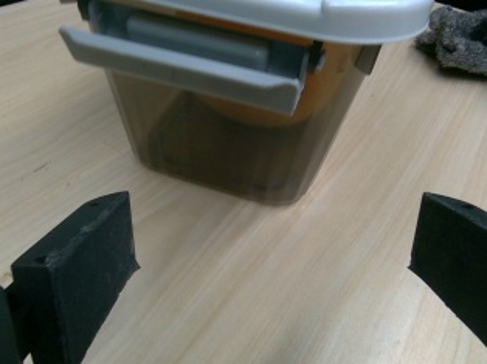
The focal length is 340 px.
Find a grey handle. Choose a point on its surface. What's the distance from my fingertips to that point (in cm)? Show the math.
Where the fingertips would meet: at (272, 208), depth ≈ 11.4 cm
Grey handle: at (267, 90), depth ≈ 11.3 cm
Ahead = object depth - fingertip depth = 11.3 - 11.4 = -0.1 cm
Right of the fingertips ≈ -0.2 cm
Down from the fingertips ≈ -3.9 cm
Total distance = √(ahead² + right² + down²) = √((-0.1)² + (-0.2)² + (-3.9)²) = 3.9 cm
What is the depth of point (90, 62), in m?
0.129
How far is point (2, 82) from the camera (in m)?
0.283
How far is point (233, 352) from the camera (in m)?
0.160
